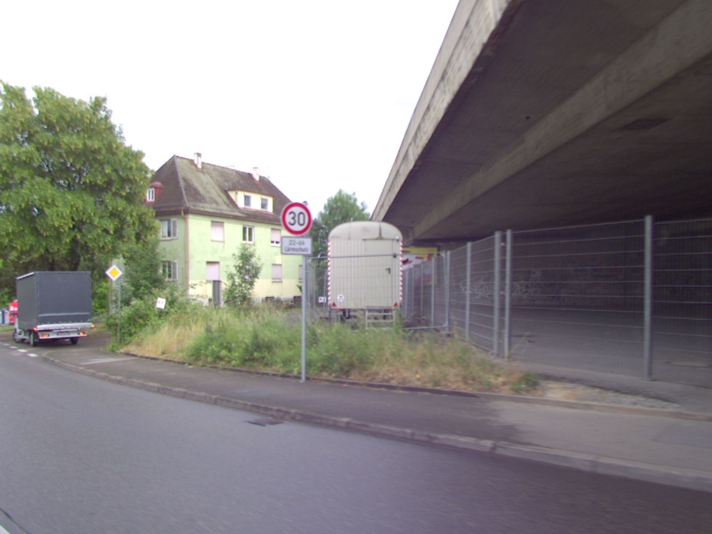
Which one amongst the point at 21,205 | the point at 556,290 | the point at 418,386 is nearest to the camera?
the point at 418,386

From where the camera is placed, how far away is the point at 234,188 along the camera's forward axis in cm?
4854

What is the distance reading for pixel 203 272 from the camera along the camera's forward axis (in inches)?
1645

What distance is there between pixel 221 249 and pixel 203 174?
267 inches

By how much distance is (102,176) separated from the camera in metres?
32.2

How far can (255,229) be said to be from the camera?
46822 millimetres

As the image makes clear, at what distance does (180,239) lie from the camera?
4095 cm

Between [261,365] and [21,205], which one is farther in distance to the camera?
[21,205]

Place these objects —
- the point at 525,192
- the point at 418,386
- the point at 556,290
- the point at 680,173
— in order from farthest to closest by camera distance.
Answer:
1. the point at 556,290
2. the point at 525,192
3. the point at 680,173
4. the point at 418,386

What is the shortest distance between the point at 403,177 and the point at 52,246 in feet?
63.2

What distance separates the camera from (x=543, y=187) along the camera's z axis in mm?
20611

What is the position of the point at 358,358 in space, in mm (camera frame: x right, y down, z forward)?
(31, 1571, 10471)

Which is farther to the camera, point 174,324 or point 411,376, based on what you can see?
point 174,324

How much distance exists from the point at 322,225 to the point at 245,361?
3904 cm

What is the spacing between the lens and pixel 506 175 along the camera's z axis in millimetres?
18497

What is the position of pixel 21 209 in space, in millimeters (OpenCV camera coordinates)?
(-16771, -2806, 29382)

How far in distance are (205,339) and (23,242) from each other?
68.9 ft

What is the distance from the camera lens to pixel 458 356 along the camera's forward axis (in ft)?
30.5

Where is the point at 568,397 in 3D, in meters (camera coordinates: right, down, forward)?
(2.69, 1.61, 7.54)

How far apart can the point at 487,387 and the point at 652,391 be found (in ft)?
6.80

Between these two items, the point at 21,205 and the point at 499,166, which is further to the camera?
the point at 21,205

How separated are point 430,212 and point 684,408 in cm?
2737

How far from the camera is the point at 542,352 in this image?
10996 millimetres
